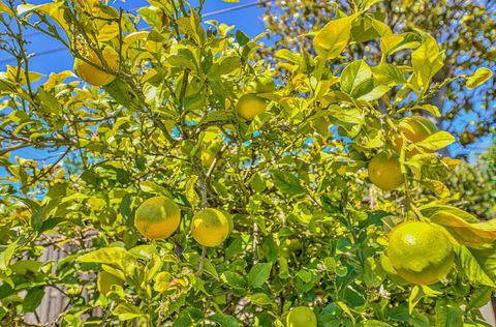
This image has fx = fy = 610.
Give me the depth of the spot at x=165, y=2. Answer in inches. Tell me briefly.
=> The depth is 35.1 inches.
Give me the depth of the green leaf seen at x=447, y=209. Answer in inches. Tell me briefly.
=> The depth is 25.4 inches.
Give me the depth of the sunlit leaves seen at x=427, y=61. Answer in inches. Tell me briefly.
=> The depth is 28.6 inches.
